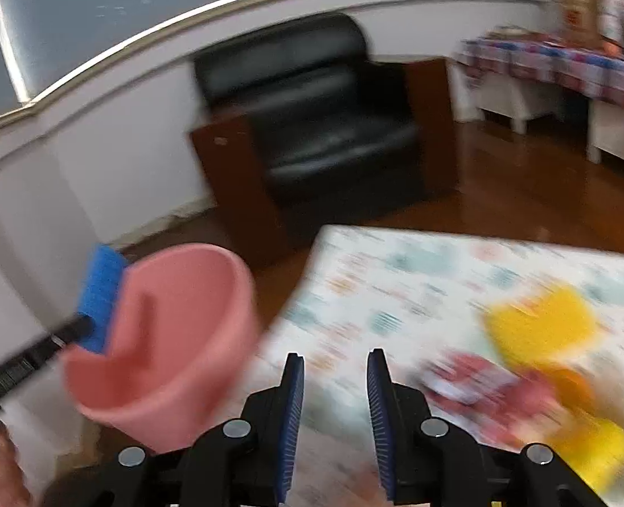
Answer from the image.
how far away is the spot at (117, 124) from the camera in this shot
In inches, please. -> About 58 inches from the camera.
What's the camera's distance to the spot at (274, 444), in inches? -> The camera is 3 inches from the spot at (274, 444).
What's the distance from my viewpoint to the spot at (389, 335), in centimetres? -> It's about 26 centimetres away.
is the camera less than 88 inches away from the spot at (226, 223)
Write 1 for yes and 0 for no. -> 1
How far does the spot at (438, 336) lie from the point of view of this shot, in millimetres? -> 248 millimetres.
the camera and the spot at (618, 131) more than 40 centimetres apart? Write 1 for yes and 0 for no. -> 1
